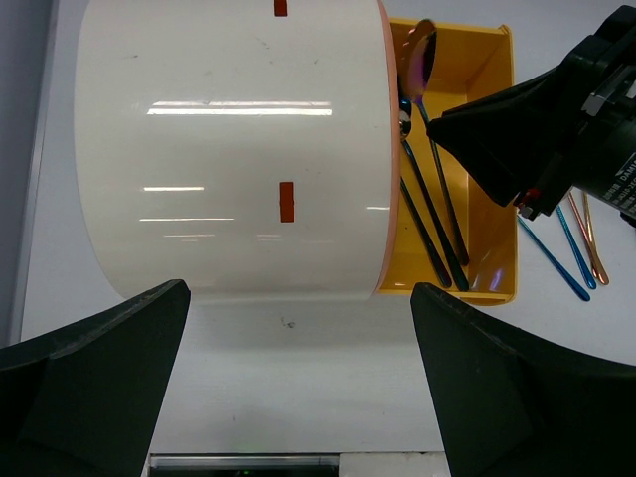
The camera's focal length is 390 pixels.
The distance between the lens and the cream cabinet located at 229,149 is 7.8 in.
Seen from the camera, the spot at 353,76 lies at a depth of 8.0 in.
The distance between the lens and the spot at 244,58 is 7.9 in.
The spot at 604,303 is at a depth of 18.5 in.
The range from the camera to the spot at 121,73 is 7.7 in.
The spot at 337,345 has a depth from the camera of 17.1 in.
Of the spot at 335,258 and the spot at 54,65, the one nearer the lens is the spot at 335,258.
